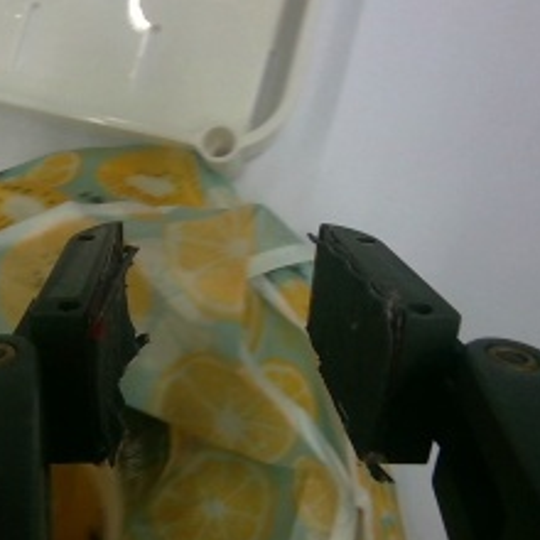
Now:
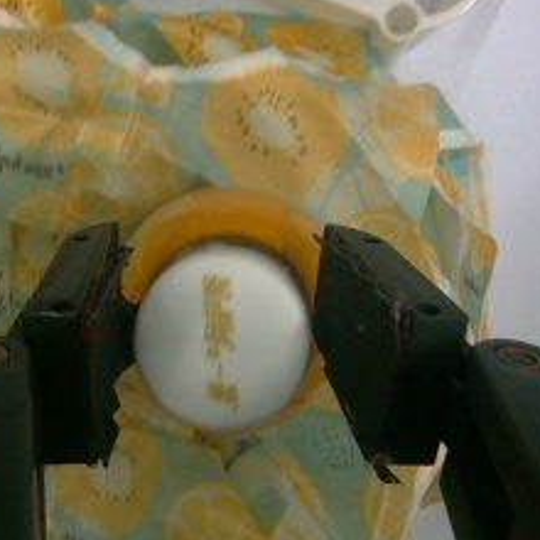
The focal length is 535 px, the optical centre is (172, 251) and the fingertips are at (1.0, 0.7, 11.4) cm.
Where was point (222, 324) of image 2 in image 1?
out of view
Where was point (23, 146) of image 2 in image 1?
out of view
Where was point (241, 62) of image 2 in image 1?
[39, 221]
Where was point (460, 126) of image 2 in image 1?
[295, 240]
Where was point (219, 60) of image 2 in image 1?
[21, 220]
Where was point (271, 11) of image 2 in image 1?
[111, 142]
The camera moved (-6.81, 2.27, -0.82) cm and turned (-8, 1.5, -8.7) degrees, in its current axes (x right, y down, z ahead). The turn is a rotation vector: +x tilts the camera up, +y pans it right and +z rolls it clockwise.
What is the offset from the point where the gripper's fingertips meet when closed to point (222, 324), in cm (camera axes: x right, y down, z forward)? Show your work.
Same point in image 1: out of view, so can't triangulate
Estimated depth ≈ 10.0 cm
Right of the camera = (x - centre x) × depth / focal length = (222 - 172) × 10.0 / 535 = 0.9 cm
Down from the camera = (y - centre y) × depth / focal length = (324 - 251) × 10.0 / 535 = 1.4 cm
From the fingertips = (right, down, depth) - fingertips = (0.9, 1.4, 10.0) - (1.0, 0.7, 11.4) = (-0.1, 0.7, -1.4) cm
Between the fingers? yes
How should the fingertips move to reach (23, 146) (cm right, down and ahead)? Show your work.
Same point in image 1: out of view, so can't triangulate
Estimated depth ≈ 18.1 cm
Right of the camera = (x - centre x) × depth / focal length = (23 - 172) × 18.1 / 535 = -5.0 cm
Down from the camera = (y - centre y) × depth / focal length = (146 - 251) × 18.1 / 535 = -3.6 cm
From the fingertips = (right, down, depth) - fingertips = (-5.0, -3.6, 18.1) - (1.0, 0.7, 11.4) = (-6.0, -4.3, 6.7) cm
Between the fingers? no
